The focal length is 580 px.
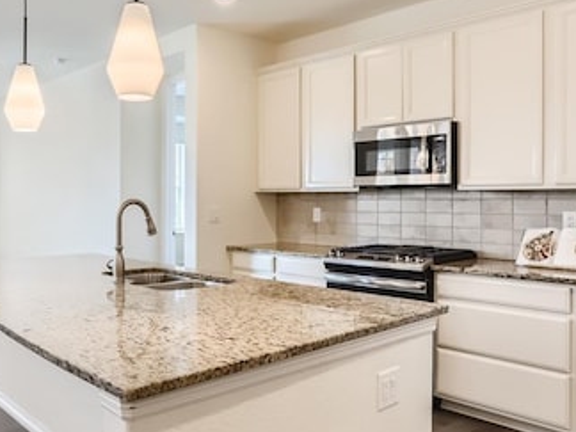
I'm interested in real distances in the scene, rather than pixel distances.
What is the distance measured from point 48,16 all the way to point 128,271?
2.29 m

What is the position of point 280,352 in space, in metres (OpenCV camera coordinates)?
(-0.03, 0.34, 1.45)

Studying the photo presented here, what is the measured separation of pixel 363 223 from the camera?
444 cm

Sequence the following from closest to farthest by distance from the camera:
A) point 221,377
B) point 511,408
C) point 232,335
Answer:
point 221,377
point 232,335
point 511,408

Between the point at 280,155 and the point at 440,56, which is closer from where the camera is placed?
the point at 440,56

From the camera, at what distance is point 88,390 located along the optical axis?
8.13ft

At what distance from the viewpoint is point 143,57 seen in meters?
1.83

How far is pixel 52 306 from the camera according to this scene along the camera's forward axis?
190 cm

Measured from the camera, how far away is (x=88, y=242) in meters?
5.69

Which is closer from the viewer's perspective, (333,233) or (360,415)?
(360,415)

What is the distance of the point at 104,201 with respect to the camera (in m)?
5.43

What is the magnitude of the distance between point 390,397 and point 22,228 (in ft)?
20.0

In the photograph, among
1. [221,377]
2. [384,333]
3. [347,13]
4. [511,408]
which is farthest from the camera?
[347,13]

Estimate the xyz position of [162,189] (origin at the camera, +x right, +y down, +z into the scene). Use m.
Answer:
(-1.24, -0.26, 5.51)

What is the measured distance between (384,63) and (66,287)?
2622 mm

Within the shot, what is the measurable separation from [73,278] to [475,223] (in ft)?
8.36

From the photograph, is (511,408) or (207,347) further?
(511,408)

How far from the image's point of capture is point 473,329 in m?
3.33

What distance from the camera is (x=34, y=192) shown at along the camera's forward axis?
6.55m

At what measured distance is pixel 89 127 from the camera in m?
5.60

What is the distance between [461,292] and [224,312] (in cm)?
186

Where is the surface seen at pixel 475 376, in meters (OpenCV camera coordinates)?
(0.99, 0.86, 3.35)

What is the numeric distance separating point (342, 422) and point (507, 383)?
1795 mm
